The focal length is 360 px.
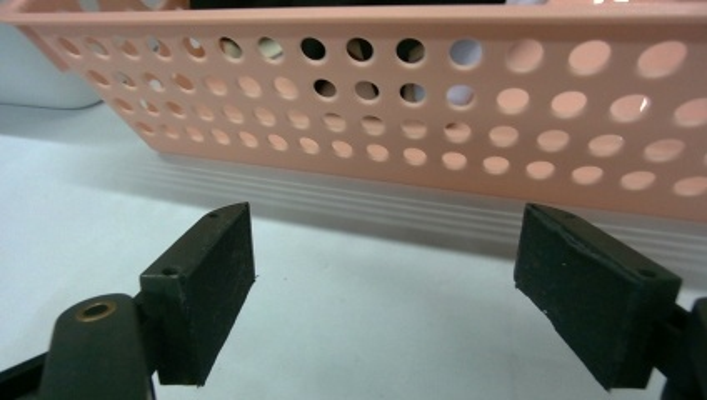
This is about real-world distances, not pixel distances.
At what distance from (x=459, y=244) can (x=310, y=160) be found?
7.3 centimetres

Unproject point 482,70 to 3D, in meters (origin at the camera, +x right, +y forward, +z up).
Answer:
(0.036, 0.101, 0.036)

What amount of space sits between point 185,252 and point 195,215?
109 millimetres

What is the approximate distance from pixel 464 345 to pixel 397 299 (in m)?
0.027

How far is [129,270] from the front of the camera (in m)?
0.159

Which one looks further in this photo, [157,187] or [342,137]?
[157,187]

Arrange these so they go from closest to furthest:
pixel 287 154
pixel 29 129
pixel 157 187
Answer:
pixel 287 154 → pixel 157 187 → pixel 29 129

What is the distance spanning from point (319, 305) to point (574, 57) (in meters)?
0.113

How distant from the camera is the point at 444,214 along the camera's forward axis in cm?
15.0

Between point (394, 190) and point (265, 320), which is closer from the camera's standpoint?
point (265, 320)

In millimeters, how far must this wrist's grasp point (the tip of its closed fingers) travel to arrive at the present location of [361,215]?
44

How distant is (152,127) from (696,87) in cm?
20.1

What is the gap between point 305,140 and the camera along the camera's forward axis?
151mm

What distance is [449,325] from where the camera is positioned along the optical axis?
0.124m

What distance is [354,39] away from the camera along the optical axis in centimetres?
10.5

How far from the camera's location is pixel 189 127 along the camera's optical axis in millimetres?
167

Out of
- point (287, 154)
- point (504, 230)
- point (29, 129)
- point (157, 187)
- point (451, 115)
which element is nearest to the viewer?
point (451, 115)

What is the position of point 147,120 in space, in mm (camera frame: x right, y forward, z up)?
(-98, 172, 38)

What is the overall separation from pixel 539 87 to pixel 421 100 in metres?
0.034

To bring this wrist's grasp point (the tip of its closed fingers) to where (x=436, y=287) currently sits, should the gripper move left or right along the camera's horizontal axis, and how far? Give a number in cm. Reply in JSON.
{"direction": "right", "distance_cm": 2.2}

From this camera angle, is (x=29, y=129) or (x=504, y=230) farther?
(x=29, y=129)

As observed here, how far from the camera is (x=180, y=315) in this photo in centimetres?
6.4

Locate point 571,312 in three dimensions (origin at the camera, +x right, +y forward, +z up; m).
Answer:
(0.047, 0.078, -0.024)

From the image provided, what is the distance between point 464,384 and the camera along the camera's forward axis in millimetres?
113

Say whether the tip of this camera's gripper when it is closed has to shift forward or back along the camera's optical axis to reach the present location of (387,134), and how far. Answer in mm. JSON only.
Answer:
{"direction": "forward", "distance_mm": 21}

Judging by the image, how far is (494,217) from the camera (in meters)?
0.145

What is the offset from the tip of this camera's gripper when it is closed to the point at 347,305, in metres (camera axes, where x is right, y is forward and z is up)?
(-0.011, 0.022, -0.033)
